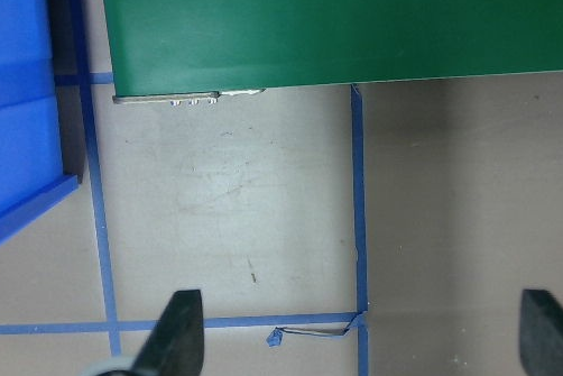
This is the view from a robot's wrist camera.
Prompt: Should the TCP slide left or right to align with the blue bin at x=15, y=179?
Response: left

